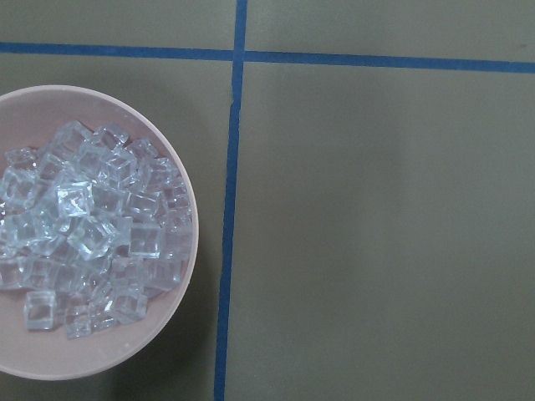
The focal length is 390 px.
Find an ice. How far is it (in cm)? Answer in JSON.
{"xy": [39, 305], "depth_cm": 31.4}
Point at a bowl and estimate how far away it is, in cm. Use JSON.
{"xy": [34, 112], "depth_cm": 29.2}
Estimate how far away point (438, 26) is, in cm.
35.9
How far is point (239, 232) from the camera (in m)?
0.36
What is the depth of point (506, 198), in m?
0.35
